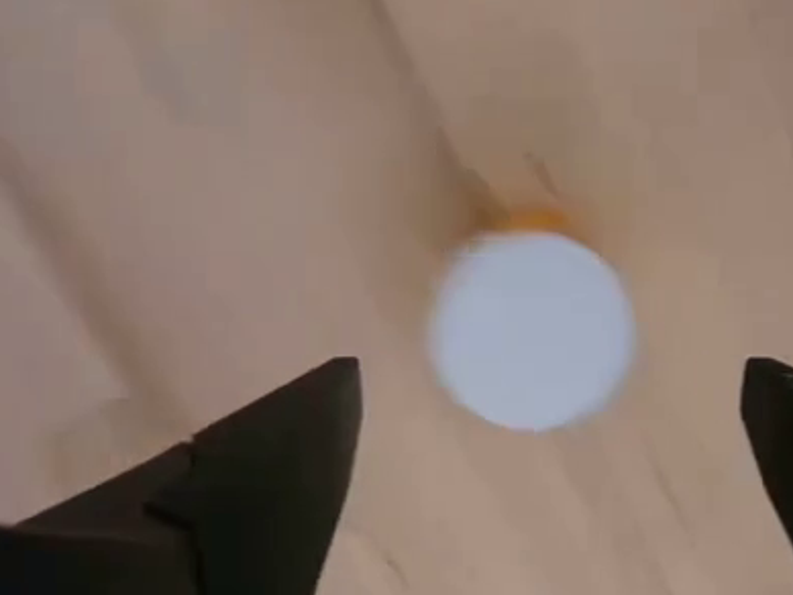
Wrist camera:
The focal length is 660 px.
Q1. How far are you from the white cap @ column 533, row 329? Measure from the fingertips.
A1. 1.3 inches

